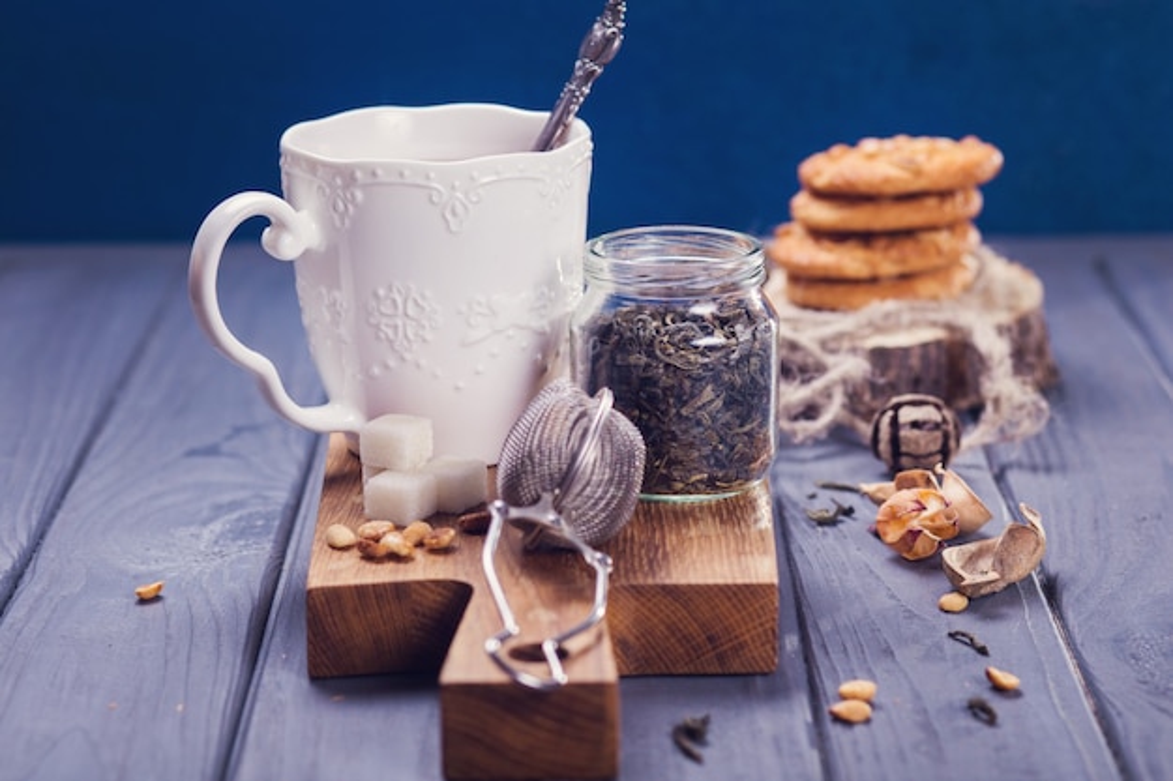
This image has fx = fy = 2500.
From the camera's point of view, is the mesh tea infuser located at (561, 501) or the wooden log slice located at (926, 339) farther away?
wooden log slice
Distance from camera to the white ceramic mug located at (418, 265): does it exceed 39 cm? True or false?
true
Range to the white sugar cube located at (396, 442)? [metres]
0.757
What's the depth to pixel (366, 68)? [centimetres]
121.1
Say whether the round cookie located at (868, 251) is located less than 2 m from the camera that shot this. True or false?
true
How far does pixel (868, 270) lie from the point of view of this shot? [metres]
0.941
